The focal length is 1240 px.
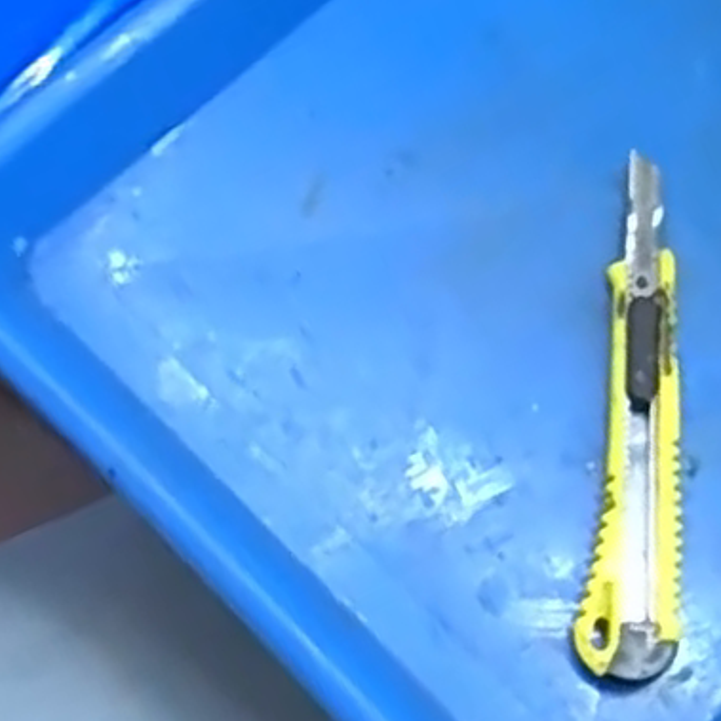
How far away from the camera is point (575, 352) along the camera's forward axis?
0.33 meters

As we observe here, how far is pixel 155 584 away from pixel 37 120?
0.17 metres

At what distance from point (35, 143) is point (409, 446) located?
121mm

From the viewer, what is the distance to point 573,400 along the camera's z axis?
1.060ft

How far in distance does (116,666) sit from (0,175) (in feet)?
0.58

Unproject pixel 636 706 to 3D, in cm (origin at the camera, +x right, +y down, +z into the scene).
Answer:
(6.8, 8.5, 29.2)

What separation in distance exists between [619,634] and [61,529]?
0.850 ft

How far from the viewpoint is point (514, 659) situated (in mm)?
299

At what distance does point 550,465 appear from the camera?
31.7 cm

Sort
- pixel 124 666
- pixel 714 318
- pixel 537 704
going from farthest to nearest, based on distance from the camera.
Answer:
pixel 124 666 > pixel 714 318 > pixel 537 704

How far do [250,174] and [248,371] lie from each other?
0.184 feet

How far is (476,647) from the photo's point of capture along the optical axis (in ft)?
0.99

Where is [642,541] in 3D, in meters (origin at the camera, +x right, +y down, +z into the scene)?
(0.069, 0.044, 0.296)

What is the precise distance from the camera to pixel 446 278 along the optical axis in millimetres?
341

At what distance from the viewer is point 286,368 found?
1.093 ft

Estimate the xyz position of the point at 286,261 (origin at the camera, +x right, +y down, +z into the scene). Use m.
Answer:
(-0.019, -0.025, 0.344)

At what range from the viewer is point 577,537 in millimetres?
308

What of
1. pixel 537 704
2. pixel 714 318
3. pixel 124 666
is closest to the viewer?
pixel 537 704

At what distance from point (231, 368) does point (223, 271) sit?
0.03m

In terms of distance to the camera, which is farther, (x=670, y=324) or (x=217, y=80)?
(x=217, y=80)

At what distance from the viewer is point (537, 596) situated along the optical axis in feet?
1.00

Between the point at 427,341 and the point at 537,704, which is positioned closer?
the point at 537,704
